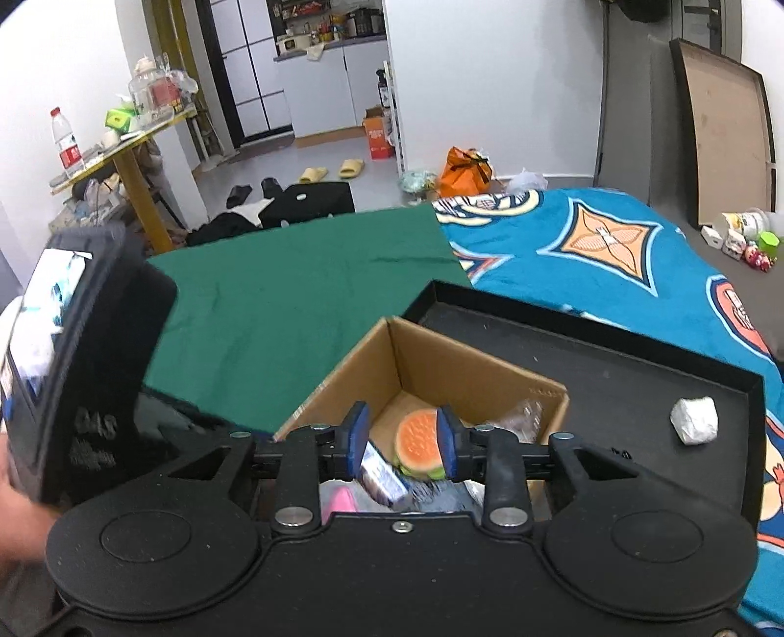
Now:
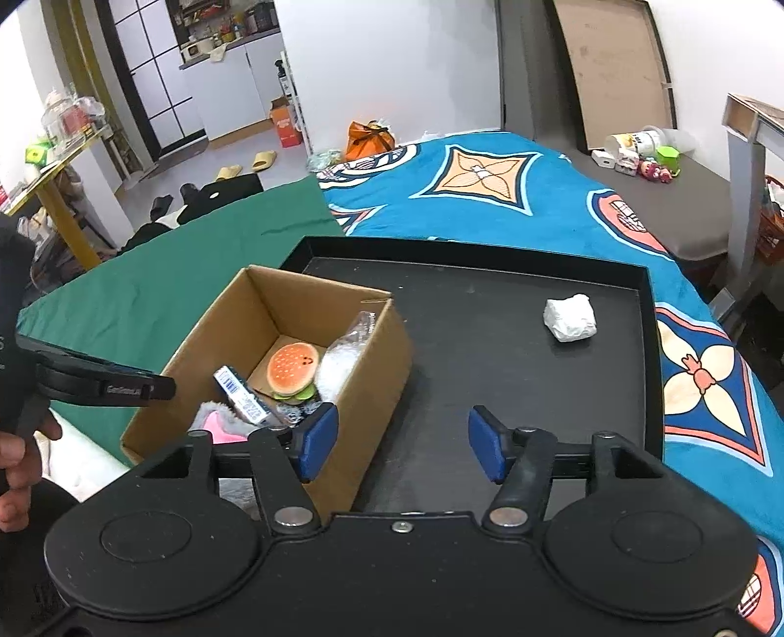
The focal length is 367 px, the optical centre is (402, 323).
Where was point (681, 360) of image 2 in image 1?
[772, 470]
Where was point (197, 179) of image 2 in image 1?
[278, 174]
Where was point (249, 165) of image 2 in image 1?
[335, 171]
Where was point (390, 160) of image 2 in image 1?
[512, 204]
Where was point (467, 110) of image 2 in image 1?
[565, 154]
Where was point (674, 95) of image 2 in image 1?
[776, 176]
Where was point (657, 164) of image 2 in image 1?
[759, 250]
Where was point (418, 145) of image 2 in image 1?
[540, 192]
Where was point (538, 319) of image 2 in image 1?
[664, 416]
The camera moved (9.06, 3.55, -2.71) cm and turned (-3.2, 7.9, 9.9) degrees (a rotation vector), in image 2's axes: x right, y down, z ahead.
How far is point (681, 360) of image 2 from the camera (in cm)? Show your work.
Same point in image 1: (772, 470)
Lens distortion: too large to triangulate
Depth: about 28.2 cm
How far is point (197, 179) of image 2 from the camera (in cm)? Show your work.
Same point in image 1: (278, 174)
Lens distortion: too large to triangulate
Depth: about 200.3 cm
